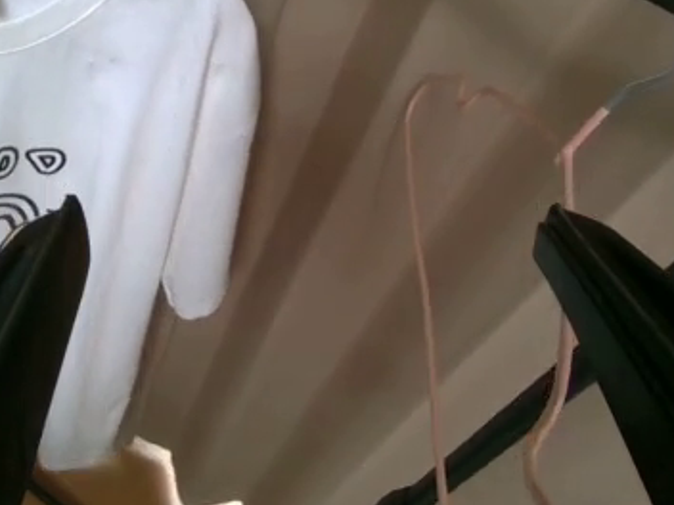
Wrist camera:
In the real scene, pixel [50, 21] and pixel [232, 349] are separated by 577 mm, point to point.
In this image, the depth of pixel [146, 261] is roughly 634 mm.
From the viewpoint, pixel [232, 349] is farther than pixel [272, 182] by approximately 201 mm.
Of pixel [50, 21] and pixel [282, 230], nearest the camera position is pixel [50, 21].
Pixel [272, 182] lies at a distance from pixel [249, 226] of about 76 mm.
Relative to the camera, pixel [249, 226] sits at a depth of 757 mm.
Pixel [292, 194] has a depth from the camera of 699 mm.
